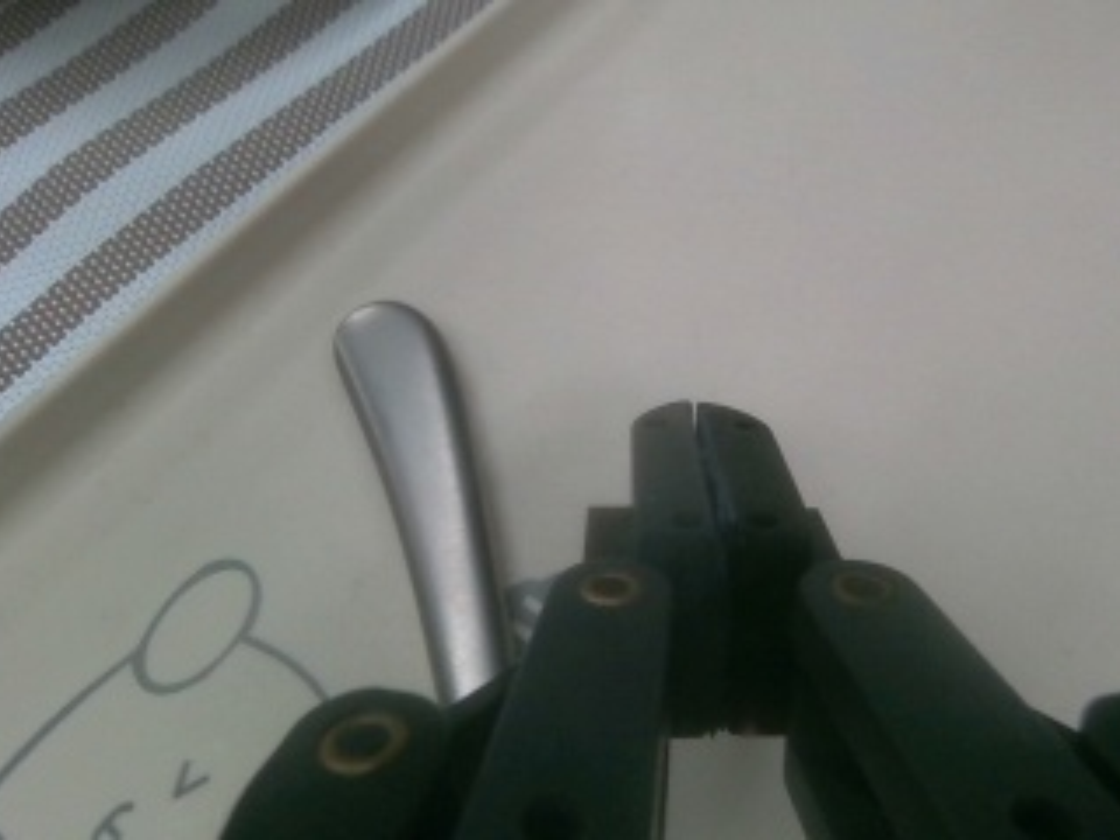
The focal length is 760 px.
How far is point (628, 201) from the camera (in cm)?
14.9
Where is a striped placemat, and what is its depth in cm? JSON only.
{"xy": [96, 124], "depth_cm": 15.3}
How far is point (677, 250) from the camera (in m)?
0.145
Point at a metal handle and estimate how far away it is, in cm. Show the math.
Location: (390, 351)
Endpoints: (392, 508), (476, 483)
Apparent span = √((476 − 392)² + (508 − 483)²) = 88 px
Physical span ≈ 1.4 cm
Distance = focal length × physical span / apparent span = 760 × 1.4 / 88 = 12.1 cm
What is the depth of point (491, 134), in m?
0.152
